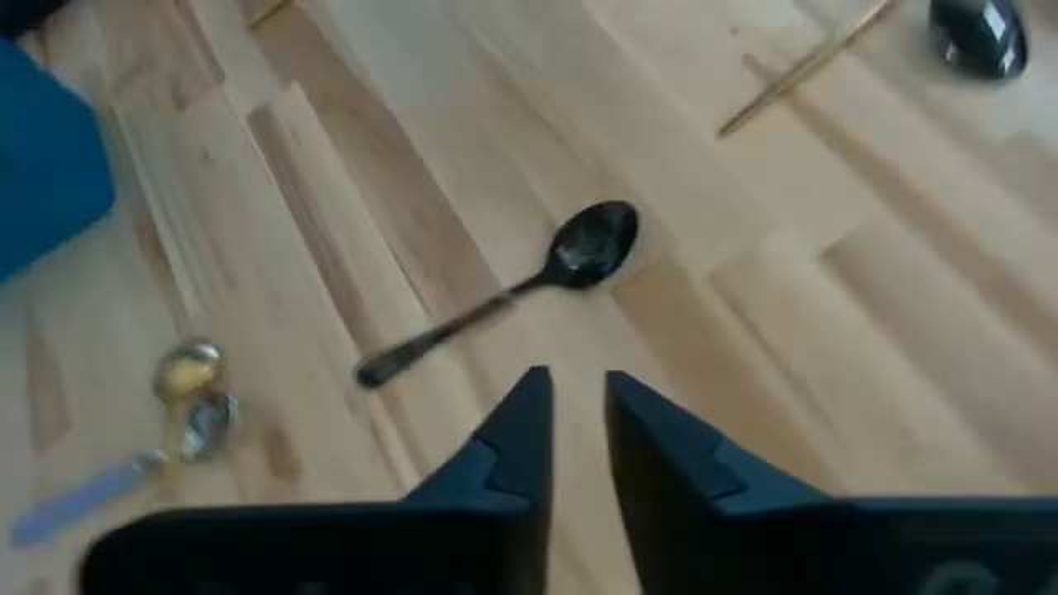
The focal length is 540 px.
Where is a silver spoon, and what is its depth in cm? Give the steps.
Location: (68, 509)
Edges: (17, 548), (236, 408)
Size in the image = √((236 − 17)² + (548 − 408)²) = 260 px
True size ≈ 15.6 cm
Distance = focal length × true size ÷ size in the image = 540 × 15.6 ÷ 260 = 32.4 cm
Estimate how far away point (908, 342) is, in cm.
23.9
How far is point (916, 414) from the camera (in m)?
0.231
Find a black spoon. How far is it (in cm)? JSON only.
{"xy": [592, 240], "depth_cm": 26.9}
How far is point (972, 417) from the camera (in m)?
0.226
